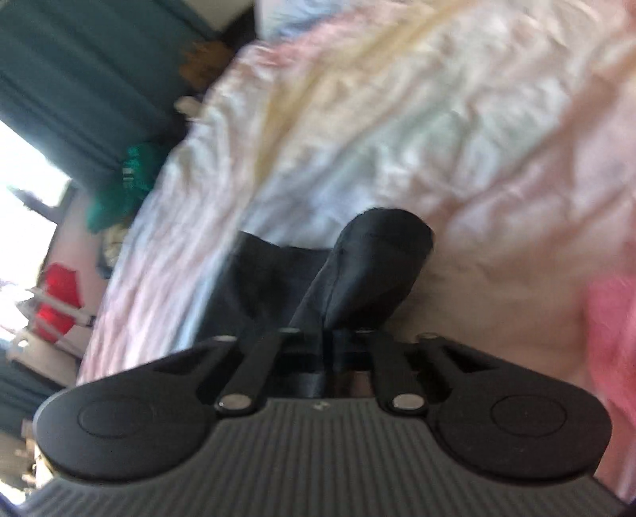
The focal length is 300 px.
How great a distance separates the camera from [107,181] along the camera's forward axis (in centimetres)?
126.5

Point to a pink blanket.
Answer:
(612, 338)

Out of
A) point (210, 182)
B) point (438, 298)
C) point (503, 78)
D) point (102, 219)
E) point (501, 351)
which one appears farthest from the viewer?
point (102, 219)

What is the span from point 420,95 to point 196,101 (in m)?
1.322

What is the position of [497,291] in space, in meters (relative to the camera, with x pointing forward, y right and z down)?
(0.146, 0.098, 0.024)

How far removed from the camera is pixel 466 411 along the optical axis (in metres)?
0.050

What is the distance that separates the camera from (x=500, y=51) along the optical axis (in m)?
0.204

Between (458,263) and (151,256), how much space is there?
525mm

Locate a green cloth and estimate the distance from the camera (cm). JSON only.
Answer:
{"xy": [127, 179], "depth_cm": 112.3}

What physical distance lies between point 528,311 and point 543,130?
129mm

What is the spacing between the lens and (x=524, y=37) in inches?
7.43

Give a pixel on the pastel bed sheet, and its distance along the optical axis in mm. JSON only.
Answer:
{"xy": [398, 119], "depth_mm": 267}

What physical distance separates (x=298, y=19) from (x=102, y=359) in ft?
3.152

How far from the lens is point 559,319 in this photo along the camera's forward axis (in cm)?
11.6

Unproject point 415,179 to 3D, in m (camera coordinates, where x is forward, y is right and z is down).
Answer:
(0.210, 0.069, -0.052)

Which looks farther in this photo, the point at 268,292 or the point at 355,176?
the point at 355,176

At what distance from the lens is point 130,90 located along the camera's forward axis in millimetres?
1214

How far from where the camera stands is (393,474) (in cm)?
3.8

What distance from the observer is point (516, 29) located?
19.9cm

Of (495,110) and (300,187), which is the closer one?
(495,110)
